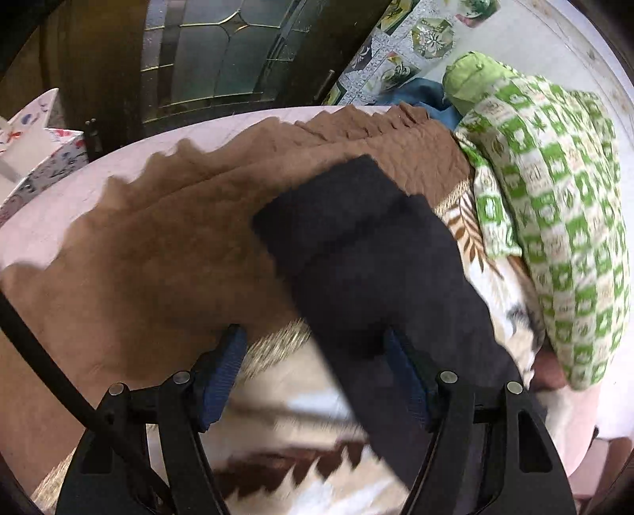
- depth to the sleeve at <377, 258>: 14 centimetres
- the spot at <144, 416> z-depth: 5 centimetres
- the spot at <436, 256> range from camera: 15 centimetres
- the spot at <277, 314> depth value: 13 centimetres
